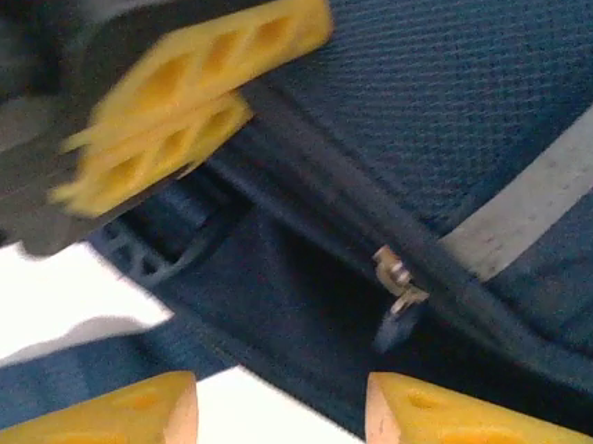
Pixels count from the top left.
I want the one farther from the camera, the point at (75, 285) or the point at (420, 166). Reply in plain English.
The point at (75, 285) is the more distant one.
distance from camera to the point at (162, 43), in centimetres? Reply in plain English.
About 6.1 cm.
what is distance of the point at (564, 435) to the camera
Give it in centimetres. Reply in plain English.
It's about 7.1 cm away.
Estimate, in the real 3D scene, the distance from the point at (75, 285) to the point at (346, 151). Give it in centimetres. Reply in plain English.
They're about 14.8 cm apart.
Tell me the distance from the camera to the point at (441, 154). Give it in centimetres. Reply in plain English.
Roughly 9.8 cm.
